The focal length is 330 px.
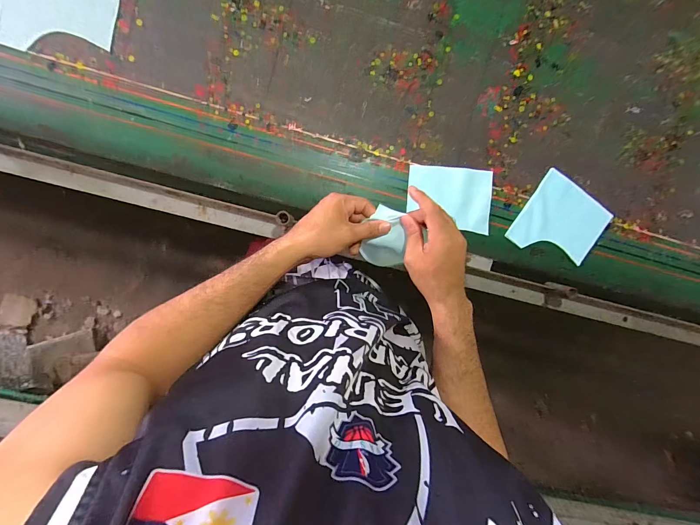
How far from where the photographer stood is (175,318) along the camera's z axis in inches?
14.47

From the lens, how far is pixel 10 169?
518mm

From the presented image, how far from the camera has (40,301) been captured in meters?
1.316

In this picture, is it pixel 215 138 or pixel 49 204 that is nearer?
pixel 215 138

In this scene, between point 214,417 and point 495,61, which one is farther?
point 495,61

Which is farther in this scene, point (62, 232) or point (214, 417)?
point (62, 232)

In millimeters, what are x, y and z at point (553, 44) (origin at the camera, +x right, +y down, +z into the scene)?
(363, -390, 593)

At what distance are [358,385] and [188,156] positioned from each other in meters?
0.466

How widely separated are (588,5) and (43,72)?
916 millimetres

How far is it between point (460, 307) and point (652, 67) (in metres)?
0.594

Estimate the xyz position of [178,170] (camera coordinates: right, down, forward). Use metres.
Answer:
(-0.286, -0.154, 0.552)

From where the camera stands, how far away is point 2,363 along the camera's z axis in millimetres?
1294

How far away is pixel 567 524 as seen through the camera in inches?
27.51

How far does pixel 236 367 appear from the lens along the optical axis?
28.2 cm

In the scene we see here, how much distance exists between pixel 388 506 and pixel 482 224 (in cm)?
50.0

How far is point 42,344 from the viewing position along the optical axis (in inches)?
52.69

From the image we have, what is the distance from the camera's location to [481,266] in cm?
61.7

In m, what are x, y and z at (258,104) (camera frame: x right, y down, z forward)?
(-0.151, -0.262, 0.552)

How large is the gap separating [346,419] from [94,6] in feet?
2.293

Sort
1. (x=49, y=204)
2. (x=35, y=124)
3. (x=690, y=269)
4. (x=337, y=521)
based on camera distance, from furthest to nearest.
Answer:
(x=49, y=204) > (x=690, y=269) > (x=35, y=124) > (x=337, y=521)

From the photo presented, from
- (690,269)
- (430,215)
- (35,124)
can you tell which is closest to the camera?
(430,215)

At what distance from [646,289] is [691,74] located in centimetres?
40.6

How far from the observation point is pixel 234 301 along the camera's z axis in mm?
401
